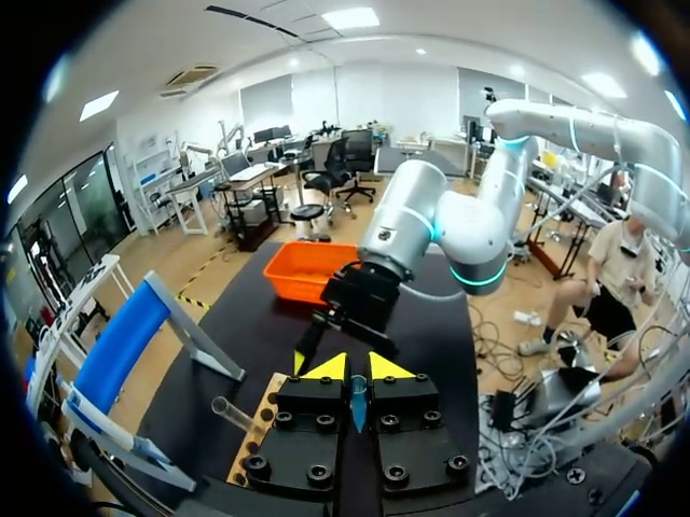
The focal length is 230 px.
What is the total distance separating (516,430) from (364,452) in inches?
37.59

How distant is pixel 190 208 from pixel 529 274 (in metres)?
5.448

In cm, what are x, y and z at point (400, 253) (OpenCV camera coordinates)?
(5.7, -2.1, 29.4)

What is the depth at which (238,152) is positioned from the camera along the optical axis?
1928 millimetres

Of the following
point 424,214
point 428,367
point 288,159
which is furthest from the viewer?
point 288,159

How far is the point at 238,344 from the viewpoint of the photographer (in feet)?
1.539

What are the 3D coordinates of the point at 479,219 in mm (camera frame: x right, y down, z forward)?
(158, -65, 260)

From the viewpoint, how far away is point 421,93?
11.610 feet

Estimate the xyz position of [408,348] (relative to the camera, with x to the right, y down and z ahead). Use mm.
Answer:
(109, 166, 457)

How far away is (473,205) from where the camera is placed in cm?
27.5

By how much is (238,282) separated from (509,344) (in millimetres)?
1541

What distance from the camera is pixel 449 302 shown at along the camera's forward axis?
552 millimetres

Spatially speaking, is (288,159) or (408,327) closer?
(408,327)

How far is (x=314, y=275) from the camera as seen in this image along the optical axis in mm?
657

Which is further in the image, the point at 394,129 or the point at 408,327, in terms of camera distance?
the point at 394,129

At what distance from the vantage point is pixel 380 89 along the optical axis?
366.9 centimetres

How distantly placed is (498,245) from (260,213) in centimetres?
268.5

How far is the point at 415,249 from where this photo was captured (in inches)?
11.98

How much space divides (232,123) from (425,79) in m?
4.719

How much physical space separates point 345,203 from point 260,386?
2.660 metres

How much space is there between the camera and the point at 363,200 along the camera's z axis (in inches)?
120.40

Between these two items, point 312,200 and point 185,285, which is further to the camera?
point 312,200

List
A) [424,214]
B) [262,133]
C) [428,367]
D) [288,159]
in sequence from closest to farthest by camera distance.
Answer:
[424,214]
[428,367]
[288,159]
[262,133]
